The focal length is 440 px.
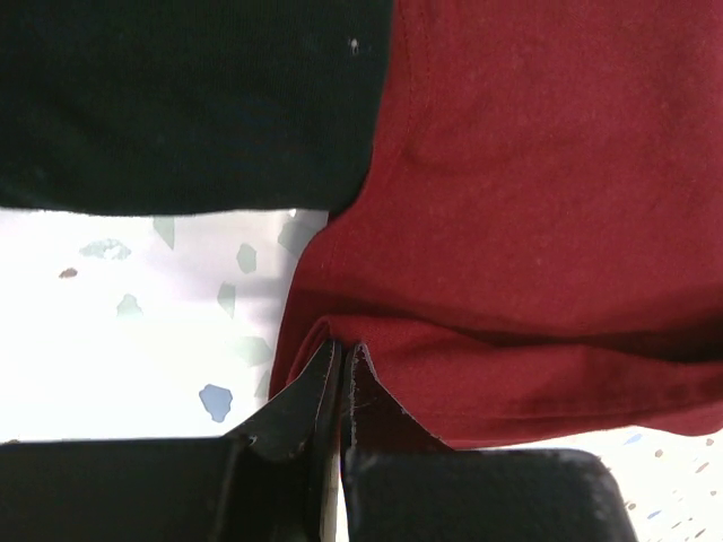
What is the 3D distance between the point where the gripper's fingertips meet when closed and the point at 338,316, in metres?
0.03

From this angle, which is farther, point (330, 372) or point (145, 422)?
point (145, 422)

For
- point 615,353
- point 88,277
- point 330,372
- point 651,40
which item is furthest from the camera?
point 615,353

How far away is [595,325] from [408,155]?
152 millimetres

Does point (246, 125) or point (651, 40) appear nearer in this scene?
point (246, 125)

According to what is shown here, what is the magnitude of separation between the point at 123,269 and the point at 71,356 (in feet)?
0.13

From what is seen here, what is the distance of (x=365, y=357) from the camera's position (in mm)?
121

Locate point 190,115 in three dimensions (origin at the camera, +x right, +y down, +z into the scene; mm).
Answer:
(-46, -41, 112)

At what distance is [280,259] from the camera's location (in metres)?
0.16

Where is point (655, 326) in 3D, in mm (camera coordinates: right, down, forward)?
(166, 30, 252)

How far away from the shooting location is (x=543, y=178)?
181 millimetres

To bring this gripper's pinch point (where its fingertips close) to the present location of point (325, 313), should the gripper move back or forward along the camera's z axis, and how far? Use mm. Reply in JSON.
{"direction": "forward", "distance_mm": 30}

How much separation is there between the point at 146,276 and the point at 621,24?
18.8cm

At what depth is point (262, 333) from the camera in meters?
0.17

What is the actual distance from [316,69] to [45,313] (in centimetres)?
11.7

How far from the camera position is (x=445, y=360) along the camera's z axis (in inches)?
8.10

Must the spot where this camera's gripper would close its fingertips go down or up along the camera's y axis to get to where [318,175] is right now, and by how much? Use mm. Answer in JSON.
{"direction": "up", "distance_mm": 53}

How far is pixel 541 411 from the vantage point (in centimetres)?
23.9

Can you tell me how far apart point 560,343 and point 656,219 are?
77 millimetres

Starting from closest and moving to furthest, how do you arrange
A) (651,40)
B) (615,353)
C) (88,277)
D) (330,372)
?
(330,372), (88,277), (651,40), (615,353)

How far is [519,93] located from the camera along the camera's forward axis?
6.06 inches

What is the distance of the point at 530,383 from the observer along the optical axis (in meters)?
0.23

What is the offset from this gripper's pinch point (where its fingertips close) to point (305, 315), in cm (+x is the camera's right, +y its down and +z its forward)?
(-1.7, -0.8, 2.7)

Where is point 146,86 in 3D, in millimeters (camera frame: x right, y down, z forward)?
(-54, -46, 107)

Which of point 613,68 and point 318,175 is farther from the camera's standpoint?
point 613,68

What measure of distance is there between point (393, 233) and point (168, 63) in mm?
96

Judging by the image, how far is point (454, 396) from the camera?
0.713 ft
